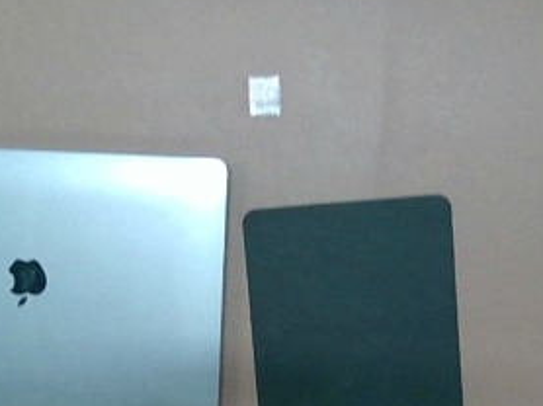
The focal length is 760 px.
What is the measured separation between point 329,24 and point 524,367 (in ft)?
1.014

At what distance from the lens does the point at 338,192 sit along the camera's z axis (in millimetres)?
594

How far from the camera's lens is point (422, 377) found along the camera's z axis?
0.591m

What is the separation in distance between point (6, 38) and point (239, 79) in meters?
0.185

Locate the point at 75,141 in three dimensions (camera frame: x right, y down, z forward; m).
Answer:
(-0.154, -0.048, 0.601)

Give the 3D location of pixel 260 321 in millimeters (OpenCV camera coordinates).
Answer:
(-8, 94, 595)

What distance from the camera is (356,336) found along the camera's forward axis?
593 mm

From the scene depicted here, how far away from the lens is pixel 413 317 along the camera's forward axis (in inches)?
23.28

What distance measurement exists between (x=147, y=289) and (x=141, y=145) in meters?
0.113

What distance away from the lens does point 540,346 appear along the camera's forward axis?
58.8cm

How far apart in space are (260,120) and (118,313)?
0.188 metres

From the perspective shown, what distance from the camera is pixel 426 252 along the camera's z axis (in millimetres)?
591

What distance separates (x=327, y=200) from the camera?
59.4cm

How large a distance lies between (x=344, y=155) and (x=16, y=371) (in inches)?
12.27

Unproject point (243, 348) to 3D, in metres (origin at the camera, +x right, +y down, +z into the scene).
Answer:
(-0.022, 0.116, 0.596)

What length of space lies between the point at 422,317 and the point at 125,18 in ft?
1.078

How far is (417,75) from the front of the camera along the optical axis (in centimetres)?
59.2

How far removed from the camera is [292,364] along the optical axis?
59.4 cm
